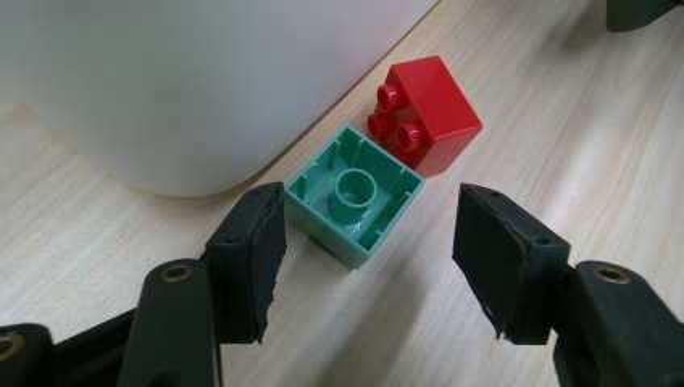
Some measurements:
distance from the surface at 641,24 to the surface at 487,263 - 139 mm.
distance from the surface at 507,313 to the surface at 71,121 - 100 mm.
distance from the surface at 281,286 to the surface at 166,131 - 60 mm.
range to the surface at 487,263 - 80 mm.
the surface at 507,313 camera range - 73 mm.
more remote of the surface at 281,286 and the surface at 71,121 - The surface at 281,286.
